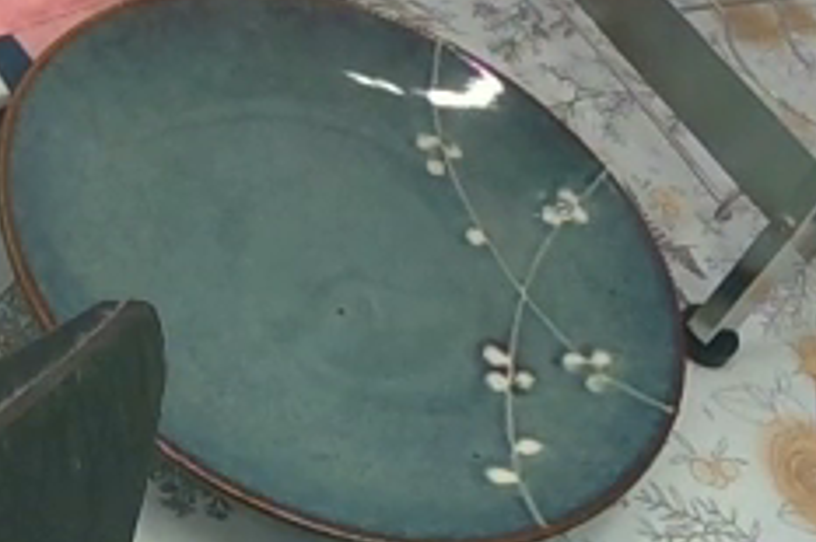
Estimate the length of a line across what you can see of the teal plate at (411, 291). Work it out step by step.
Real size ≈ 20.6 cm
Opposite edges: (10, 105), (665, 432)
Size in the image = √((665 − 10)² + (432 − 105)²) = 732 px
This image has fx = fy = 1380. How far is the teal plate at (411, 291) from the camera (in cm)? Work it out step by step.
Depth = focal length × real size / size in the image = 1380 × 20.6 / 732 = 38.8 cm
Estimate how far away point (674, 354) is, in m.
0.42
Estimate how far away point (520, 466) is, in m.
0.38
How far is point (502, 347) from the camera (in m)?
0.42
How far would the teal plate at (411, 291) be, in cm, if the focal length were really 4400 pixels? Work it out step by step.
Depth = focal length × real size / size in the image = 4400 × 20.6 / 732 = 123.8 cm
